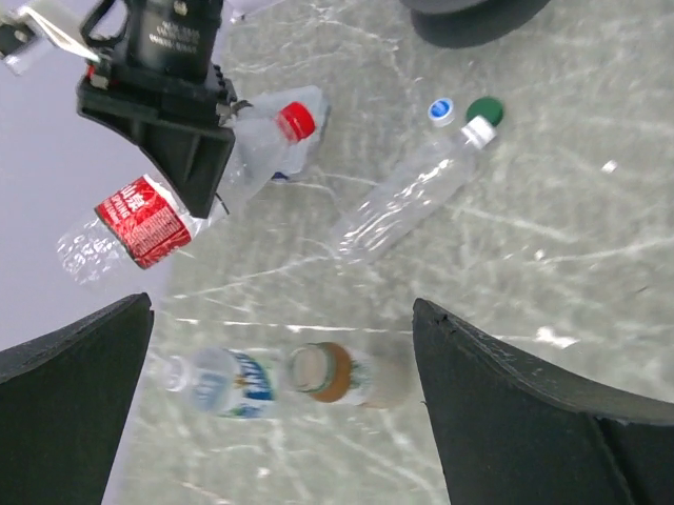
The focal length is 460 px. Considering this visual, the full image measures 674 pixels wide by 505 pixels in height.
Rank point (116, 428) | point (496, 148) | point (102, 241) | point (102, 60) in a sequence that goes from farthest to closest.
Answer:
point (496, 148) > point (102, 241) > point (102, 60) > point (116, 428)

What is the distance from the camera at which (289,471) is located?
0.526m

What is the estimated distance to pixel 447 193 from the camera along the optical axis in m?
0.538

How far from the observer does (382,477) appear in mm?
472

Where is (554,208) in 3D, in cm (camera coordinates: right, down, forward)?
(21.8, -4.4, 47.7)

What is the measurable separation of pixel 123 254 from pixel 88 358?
9.74 inches

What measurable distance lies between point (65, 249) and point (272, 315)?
0.328 m

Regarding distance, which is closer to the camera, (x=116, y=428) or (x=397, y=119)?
(x=116, y=428)

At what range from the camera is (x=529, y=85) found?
1.753 ft

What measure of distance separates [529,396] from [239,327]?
23.09 inches

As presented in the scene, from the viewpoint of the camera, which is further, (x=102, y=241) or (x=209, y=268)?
(x=209, y=268)

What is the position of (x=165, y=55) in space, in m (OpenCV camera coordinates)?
(-0.108, -0.125, 0.278)

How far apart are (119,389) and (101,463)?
0.062 ft

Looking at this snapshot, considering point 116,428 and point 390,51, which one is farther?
point 390,51

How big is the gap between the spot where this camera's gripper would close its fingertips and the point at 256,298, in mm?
501

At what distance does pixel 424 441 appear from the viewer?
46.4 cm

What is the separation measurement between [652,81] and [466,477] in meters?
0.509

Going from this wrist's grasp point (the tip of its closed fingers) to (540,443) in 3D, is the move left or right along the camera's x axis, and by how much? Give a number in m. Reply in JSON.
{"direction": "right", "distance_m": 0.051}

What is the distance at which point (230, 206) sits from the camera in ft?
1.338

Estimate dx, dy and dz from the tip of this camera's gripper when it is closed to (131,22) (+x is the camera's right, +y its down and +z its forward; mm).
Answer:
(-110, -162, 124)

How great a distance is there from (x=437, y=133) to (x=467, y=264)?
0.581 feet

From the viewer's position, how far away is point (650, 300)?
0.413 meters

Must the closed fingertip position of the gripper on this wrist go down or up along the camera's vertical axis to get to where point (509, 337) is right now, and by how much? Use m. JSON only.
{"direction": "down", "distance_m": 0.065}

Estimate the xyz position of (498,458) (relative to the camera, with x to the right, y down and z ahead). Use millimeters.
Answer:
(31, 40, 90)

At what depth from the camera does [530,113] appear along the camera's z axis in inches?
20.57

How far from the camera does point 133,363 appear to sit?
0.131m

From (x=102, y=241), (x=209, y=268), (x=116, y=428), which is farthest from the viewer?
(x=209, y=268)
